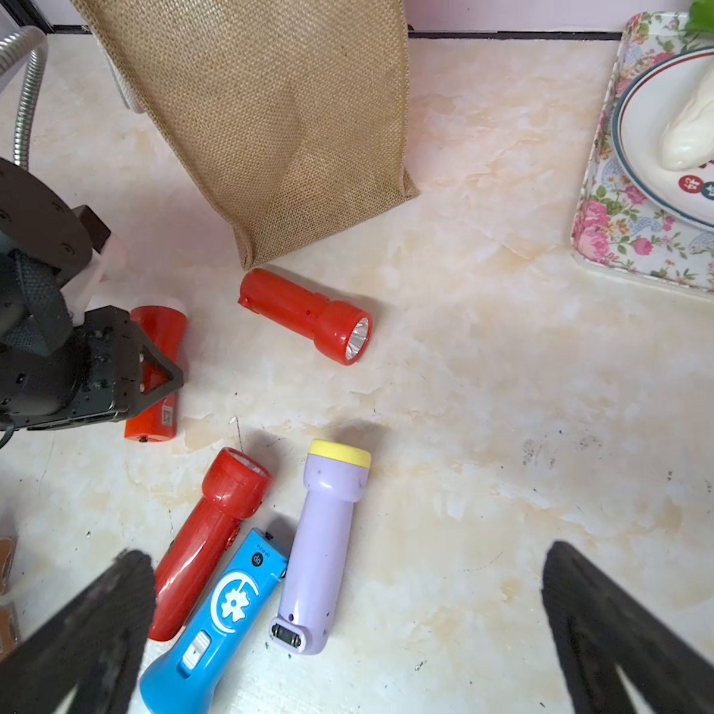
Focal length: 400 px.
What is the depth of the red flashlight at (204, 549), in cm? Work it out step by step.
Real size ≈ 3.5 cm
Edge pixels: (176, 535), (221, 558)
Size in pixels = √((221 - 176)² + (558 - 535)²) = 51 px
Depth = focal length · real size / size in pixels = 400 · 3.5 / 51 = 27.5 cm
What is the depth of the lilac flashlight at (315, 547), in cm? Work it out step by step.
Real size ≈ 3.6 cm
Edge pixels: (293, 543), (345, 554)
Size in pixels = √((345 - 293)² + (554 - 543)²) = 53 px
Depth = focal length · real size / size in pixels = 400 · 3.6 / 53 = 27.2 cm
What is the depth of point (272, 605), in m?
0.29
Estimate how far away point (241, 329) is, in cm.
38.0
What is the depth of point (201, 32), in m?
0.23
